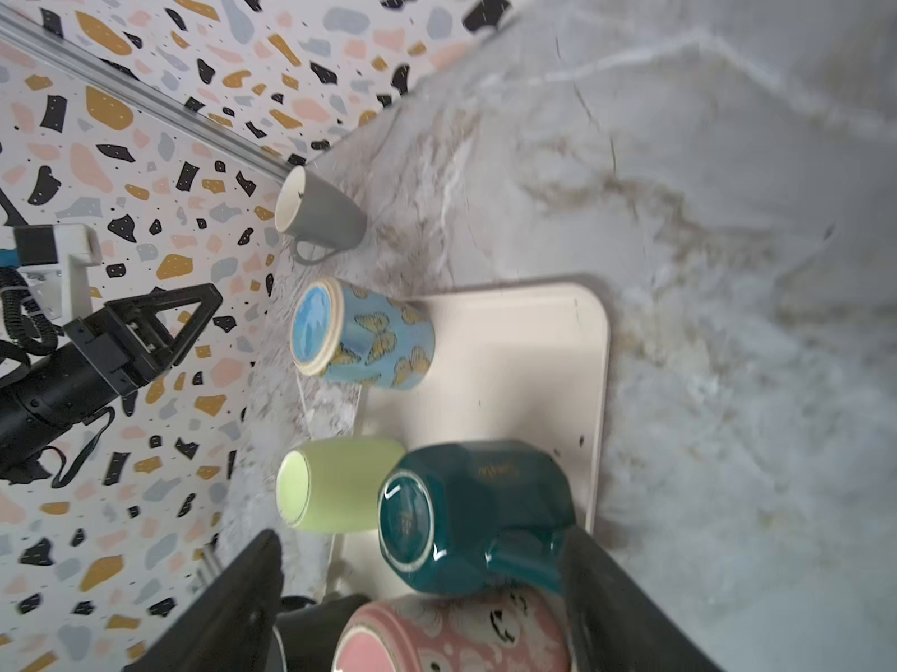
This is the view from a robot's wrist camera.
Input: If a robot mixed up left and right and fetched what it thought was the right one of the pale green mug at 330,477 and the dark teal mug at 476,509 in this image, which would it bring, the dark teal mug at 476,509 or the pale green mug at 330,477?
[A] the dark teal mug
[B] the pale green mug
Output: B
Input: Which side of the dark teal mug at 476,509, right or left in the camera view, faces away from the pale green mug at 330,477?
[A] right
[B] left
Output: A
